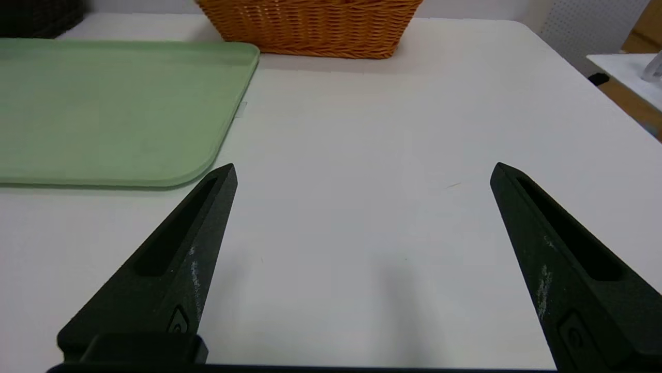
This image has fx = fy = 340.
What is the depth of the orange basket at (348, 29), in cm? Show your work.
Physical span ≈ 23.6 cm
Edges: (216, 29), (404, 29)
Span in the image = 404 − 216 = 188 px
Distance from the camera = focal length × physical span ÷ span in the image = 340 × 23.6 ÷ 188 = 42.7 cm
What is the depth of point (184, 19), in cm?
54.9
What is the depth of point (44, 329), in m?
0.17
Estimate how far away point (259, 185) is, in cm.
25.6
